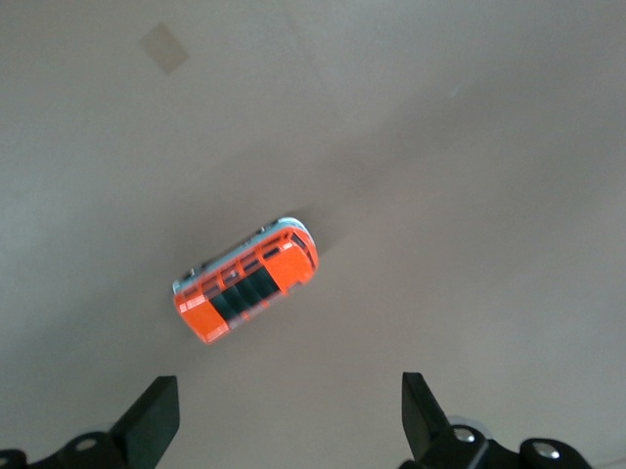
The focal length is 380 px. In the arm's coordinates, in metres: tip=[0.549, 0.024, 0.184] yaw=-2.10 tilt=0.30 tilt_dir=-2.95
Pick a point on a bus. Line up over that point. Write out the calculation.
Bus: pixel (245, 290)
Where the gripper would land: (266, 266)
Error right in the image ≈ -0.017 m
Error up in the image ≈ -0.019 m
Image right, in the arm's axes = (cos(yaw), sin(yaw)) = (cos(-2.10), sin(-2.10)) = (-0.505, -0.863)
Image up, in the arm's axes = (-sin(yaw), cos(yaw)) = (0.863, -0.505)
Move = error right * image right + error up * image up = -0.017 * (-0.505, -0.863) + (-0.019) * (0.863, -0.505) = (-0.008, 0.024) m
Goal = tip + move = (0.549, 0.024) + (-0.008, 0.024) = (0.541, 0.048) m
Distance to move = sqrt((-0.008)^2 + 0.024^2) = 0.025 m
Already lined up (within 0.02 m)? 0.025 >= 0.02, so no
